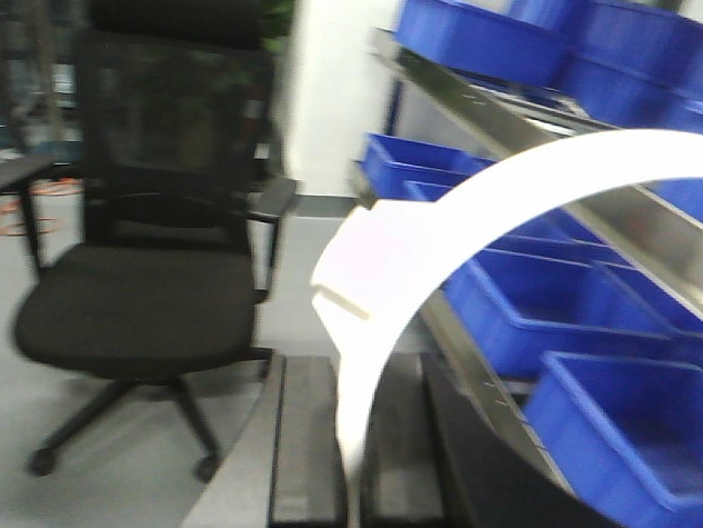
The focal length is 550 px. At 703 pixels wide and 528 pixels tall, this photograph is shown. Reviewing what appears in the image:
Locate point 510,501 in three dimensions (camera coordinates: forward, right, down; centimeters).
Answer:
(7.0, 2.0, 2.9)

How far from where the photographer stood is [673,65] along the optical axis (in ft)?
4.605

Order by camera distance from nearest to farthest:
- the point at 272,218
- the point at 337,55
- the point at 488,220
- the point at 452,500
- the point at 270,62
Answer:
the point at 452,500
the point at 488,220
the point at 272,218
the point at 270,62
the point at 337,55

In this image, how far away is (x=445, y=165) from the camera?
91.52 inches

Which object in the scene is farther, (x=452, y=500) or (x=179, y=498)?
(x=179, y=498)

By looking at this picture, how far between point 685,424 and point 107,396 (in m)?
1.388

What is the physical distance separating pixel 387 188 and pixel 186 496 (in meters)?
1.215

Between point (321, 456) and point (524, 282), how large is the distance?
156.8cm

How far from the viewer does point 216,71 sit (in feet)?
4.449

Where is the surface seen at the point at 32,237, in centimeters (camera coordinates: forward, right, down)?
(120.2, -69.3, -5.9)

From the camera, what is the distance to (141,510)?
1278mm

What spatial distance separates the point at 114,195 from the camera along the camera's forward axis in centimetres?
141.9

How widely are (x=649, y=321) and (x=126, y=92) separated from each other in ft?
4.652

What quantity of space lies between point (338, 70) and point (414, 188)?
2.515 feet

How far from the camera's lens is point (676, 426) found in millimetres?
1280

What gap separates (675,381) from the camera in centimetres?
125.0

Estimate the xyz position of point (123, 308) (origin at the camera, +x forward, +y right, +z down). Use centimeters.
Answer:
(123.5, -50.8, 9.9)

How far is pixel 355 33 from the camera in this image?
2.193 metres

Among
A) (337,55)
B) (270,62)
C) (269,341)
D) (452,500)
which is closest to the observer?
(452,500)

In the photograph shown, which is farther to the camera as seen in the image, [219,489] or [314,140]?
[314,140]

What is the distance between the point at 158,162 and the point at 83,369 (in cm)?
56.3

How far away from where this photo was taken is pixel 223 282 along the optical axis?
137.2 centimetres
